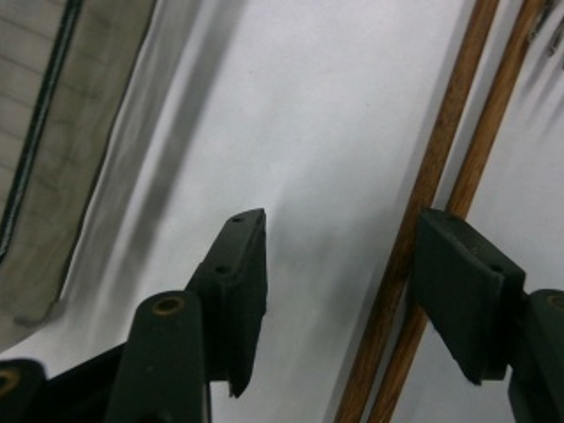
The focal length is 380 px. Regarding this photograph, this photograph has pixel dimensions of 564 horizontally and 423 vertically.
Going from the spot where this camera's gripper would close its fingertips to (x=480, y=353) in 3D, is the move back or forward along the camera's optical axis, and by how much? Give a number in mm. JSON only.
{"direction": "back", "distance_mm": 44}

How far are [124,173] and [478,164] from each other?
10.6 cm

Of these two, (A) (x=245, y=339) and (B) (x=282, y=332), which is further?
(B) (x=282, y=332)

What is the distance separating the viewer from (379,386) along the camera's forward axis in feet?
0.394

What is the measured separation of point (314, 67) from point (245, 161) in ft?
0.111

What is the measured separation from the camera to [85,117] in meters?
0.103

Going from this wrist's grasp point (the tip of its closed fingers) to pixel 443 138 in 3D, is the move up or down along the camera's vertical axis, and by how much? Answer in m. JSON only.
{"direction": "up", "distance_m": 0.029}

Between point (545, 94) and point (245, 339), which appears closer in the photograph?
point (245, 339)

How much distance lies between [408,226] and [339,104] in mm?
41

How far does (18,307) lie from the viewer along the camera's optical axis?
0.364 feet

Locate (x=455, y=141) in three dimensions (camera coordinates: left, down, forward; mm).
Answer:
(-50, -20, 107)

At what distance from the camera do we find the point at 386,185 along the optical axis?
0.364 ft

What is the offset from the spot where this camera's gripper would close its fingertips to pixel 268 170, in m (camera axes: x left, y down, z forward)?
(0.022, -0.020, 0.003)

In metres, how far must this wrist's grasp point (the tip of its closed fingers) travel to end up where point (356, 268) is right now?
0.011

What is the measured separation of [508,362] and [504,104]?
7.0 centimetres

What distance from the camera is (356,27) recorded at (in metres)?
0.106

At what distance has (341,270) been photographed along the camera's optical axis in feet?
0.383

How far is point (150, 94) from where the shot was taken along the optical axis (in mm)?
118

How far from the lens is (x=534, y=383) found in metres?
0.058

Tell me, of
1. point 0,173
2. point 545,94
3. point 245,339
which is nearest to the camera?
point 245,339

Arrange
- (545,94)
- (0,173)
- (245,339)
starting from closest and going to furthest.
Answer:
(245,339), (545,94), (0,173)

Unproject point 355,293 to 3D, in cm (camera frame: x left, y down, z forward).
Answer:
(-2.3, 2.5, 11.7)

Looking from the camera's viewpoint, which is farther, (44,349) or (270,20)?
(44,349)

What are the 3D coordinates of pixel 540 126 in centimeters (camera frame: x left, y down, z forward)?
(-7.3, -2.4, 10.2)

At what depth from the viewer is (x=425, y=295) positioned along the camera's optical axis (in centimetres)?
8.9

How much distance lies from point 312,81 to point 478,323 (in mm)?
77

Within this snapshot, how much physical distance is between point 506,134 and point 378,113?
0.037 meters
